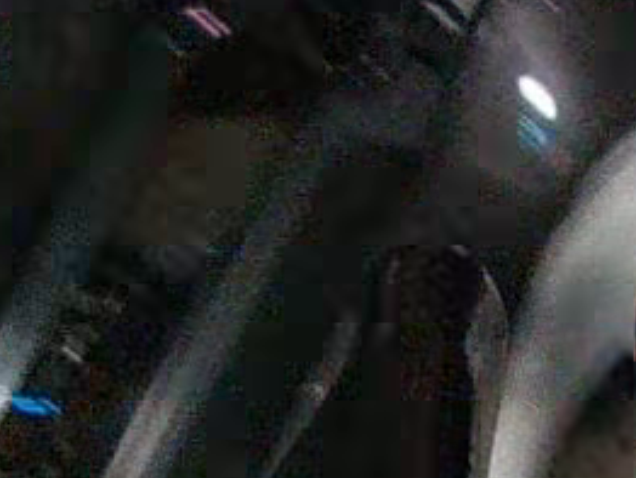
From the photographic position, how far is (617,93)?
0.405 meters

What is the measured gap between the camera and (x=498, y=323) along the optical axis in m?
0.097

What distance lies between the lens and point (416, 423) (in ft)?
0.230

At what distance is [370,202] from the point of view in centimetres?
42.6

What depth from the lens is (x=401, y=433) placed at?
6.9 centimetres

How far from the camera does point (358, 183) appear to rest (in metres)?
0.425

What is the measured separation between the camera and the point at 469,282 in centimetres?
9.4

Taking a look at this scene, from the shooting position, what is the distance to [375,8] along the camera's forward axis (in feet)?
1.462

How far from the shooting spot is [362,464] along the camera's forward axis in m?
0.067
